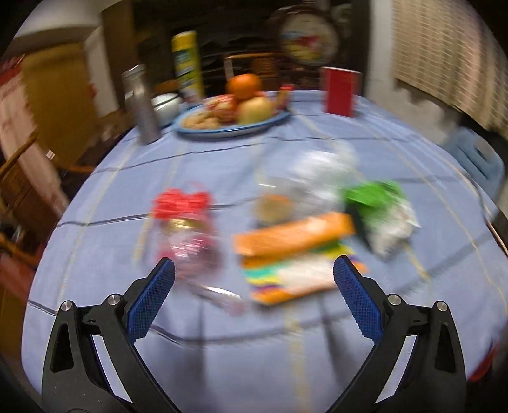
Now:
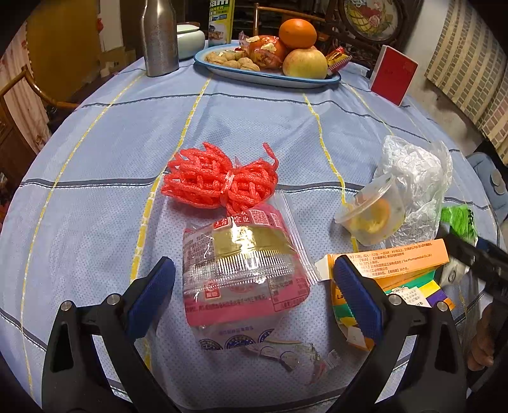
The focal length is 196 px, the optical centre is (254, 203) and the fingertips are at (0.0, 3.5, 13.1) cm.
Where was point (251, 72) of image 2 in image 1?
[212, 130]
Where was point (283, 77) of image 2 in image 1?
[235, 128]
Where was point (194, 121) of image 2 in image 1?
[175, 176]
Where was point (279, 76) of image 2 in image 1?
[232, 128]
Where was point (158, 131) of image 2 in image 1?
[152, 185]
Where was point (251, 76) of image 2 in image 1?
[212, 134]
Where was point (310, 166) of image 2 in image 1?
[246, 190]
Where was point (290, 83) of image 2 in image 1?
[242, 131]
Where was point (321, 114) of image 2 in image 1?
[263, 150]
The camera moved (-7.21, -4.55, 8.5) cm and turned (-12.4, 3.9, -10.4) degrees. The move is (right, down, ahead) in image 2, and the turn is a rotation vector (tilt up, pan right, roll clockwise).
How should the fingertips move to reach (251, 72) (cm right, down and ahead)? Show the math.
In image 1: (212, 130)
Lens distortion: too large to triangulate
Depth by eye ≈ 24.9 cm
Right of the camera ≈ -0.5 cm
Down from the camera ≈ -19.9 cm
From the fingertips = (right, down, depth) - fingertips = (-0.5, -19.9, 24.9) - (0.0, 3.5, 13.1) = (-0.5, -23.4, 11.8) cm
Between the fingers? no
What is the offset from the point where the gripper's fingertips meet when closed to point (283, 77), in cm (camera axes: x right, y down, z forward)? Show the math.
In image 1: (235, 128)
Lens distortion: too large to triangulate
Depth by eye ≈ 25.1 cm
Right of the camera ≈ 4.4 cm
Down from the camera ≈ -19.2 cm
From the fingertips = (right, down, depth) - fingertips = (4.4, -19.2, 25.1) - (0.0, 3.5, 13.1) = (4.4, -22.7, 12.0) cm
Between the fingers? no
